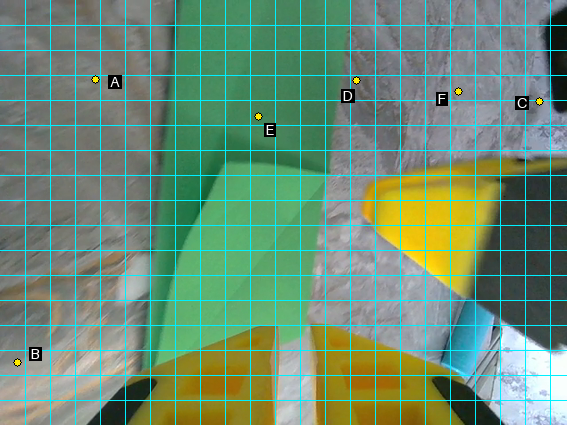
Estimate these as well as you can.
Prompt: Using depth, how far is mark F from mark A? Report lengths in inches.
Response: It comes to 12.1 inches.

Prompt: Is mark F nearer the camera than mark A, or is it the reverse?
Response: Should be mark A.

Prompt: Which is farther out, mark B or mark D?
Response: Mark D is more distant.

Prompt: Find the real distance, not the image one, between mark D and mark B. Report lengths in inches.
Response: I get 7.8 inches.

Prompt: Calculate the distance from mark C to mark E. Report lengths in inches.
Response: Around 23.9 inches, point to point.

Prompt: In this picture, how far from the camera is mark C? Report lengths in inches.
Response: About 22.1 inches from the camera.

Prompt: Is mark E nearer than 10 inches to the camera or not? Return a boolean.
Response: true

